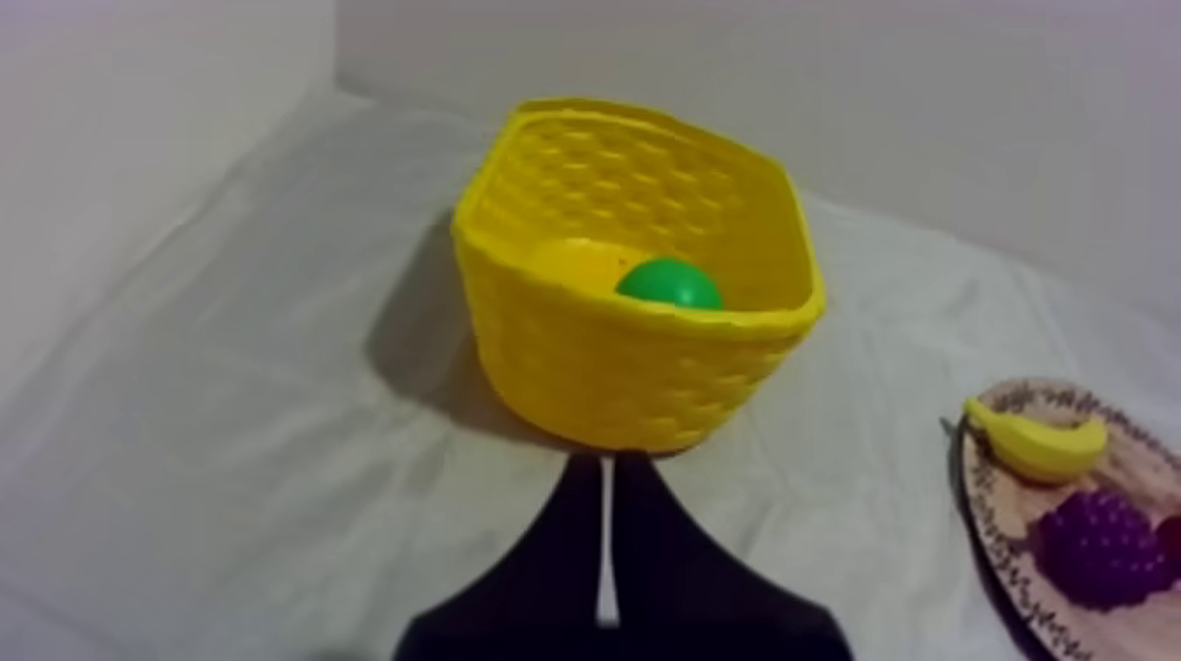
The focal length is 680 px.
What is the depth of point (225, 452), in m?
0.32
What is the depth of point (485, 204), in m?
0.38
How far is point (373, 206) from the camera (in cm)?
52.1
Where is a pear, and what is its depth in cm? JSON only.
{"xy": [668, 282], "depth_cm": 40.9}
